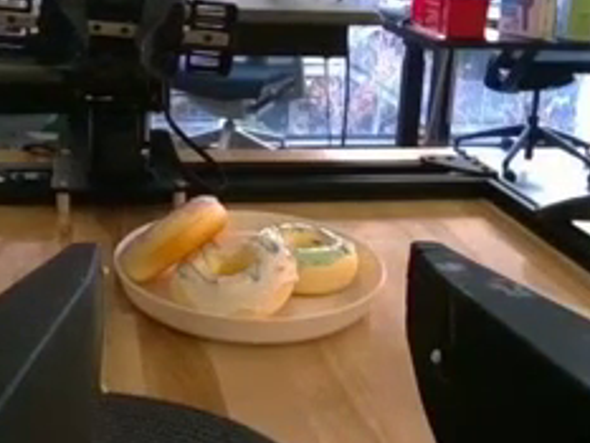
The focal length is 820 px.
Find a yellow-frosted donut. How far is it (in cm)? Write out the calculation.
Location: (191, 224)
Edge pixels: (125, 273), (222, 204)
Span in pixels = sqrt((222 - 125)^2 + (273 - 204)^2) = 119 px
True span: about 8.2 cm
Distance = focal length * true span / span in pixels = 820 * 8.2 / 119 = 56.5 cm
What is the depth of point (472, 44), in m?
2.373
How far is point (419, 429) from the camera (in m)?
0.432
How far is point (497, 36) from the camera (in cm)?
242.1
